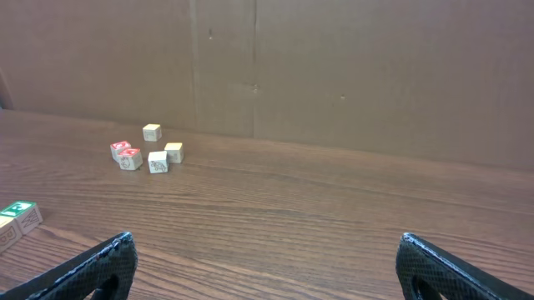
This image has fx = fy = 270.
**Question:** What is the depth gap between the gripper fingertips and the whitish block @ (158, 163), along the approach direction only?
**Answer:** 35.6cm.

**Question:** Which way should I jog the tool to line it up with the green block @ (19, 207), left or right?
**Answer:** Left.

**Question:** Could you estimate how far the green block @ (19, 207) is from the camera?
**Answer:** 34.9cm.

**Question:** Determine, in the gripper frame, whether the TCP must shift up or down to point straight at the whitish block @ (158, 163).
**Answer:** Down.

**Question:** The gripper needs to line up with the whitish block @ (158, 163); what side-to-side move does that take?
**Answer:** Left 19.2cm.

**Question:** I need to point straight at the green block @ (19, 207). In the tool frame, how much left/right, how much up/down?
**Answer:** Left 32.0cm / down 14.3cm.

